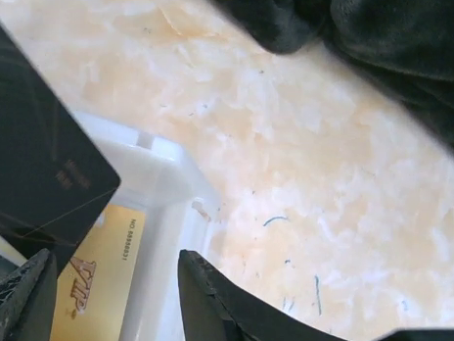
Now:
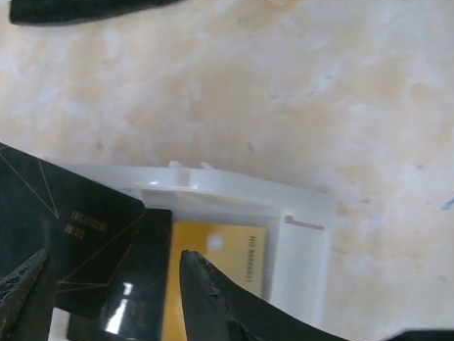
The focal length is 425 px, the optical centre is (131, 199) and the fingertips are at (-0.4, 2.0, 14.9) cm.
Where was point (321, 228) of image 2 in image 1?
[209, 222]
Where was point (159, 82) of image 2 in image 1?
[58, 49]
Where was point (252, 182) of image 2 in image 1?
[191, 165]
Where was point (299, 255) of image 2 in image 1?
[193, 241]
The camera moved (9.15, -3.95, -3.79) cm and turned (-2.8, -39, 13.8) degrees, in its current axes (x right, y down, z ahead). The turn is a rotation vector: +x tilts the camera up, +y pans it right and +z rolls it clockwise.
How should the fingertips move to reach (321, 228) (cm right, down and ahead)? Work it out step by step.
Match in image 1: (209, 222)
Lens distortion: small
Corrected for the turn = (209, 222) rotated by (2.8, 39, -13.8) degrees = (625, 129)
Shift in x = 625 - 321 = 304 px
Pixels from centre = 625 - 131 = 494 px
Depth = (focal length × move right - pixels from centre × move ahead) / shift = (425 × 9.15 - 494 × (-3.79)) / 304 = (3888.75 - (-1872.26)) / 304 = 5761.01 / 304 = 19.0 cm
Right of the camera = (x - centre x) × depth / focal length = (321 - 131) × 19.0 / 425 = 8.5 cm
Down from the camera = (y - centre y) × depth / focal length = (228 - 199) × 19.0 / 425 = 1.3 cm
Offset = (right, down, depth) - fingertips = (8.5, 1.3, 19.0) - (-0.4, 2.0, 14.9) = (8.9, -0.7, 4.1) cm
Would closing now pinch that exact spot? no
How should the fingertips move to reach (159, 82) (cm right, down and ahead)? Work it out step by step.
Match in image 1: (58, 49)
Lens distortion: small
Corrected for the turn = (58, 49) rotated by (2.8, 39, -13.8) degrees = (323, -5)
Shift in x = 323 - 159 = 164 px
Pixels from centre = 323 - 131 = 192 px
Depth = (focal length × move right - pixels from centre × move ahead) / shift = (425 × 9.15 - 192 × (-3.79)) / 164 = (3888.75 - (-727.68)) / 164 = 4616.43 / 164 = 28.1 cm
Right of the camera = (x - centre x) × depth / focal length = (159 - 131) × 28.1 / 425 = 1.9 cm
Down from the camera = (y - centre y) × depth / focal length = (82 - 199) × 28.1 / 425 = -7.7 cm
Offset = (right, down, depth) - fingertips = (1.9, -7.7, 28.1) - (-0.4, 2.0, 14.9) = (2.3, -9.7, 13.2) cm
Would closing now pinch that exact spot? no
